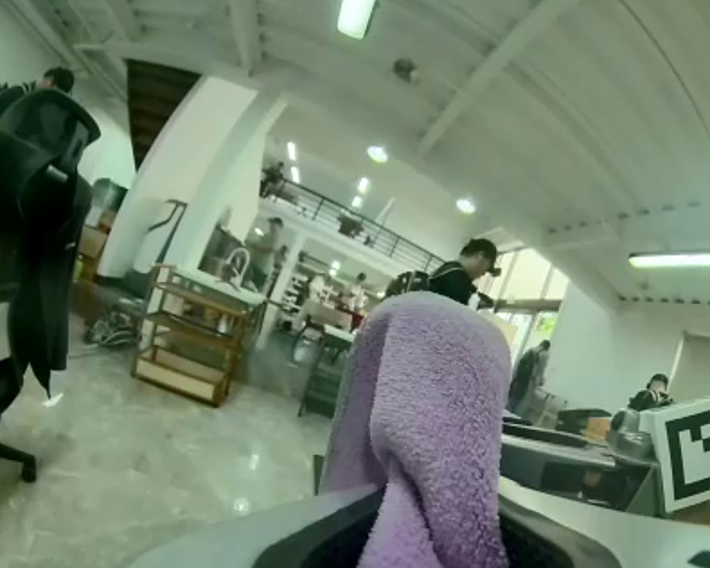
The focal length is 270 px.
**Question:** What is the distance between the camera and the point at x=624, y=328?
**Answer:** ~111.6 inches

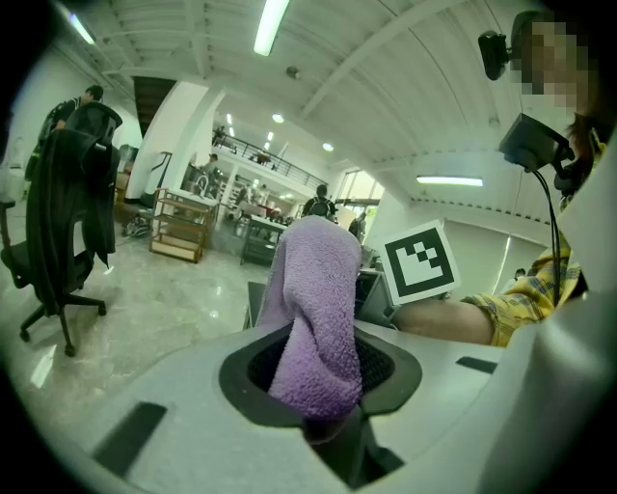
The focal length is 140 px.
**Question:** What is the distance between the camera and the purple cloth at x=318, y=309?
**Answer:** ~3.0 inches

